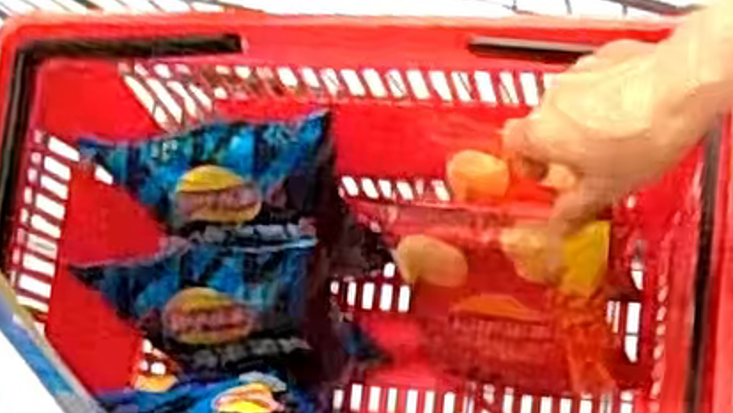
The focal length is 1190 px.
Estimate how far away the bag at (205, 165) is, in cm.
82.4
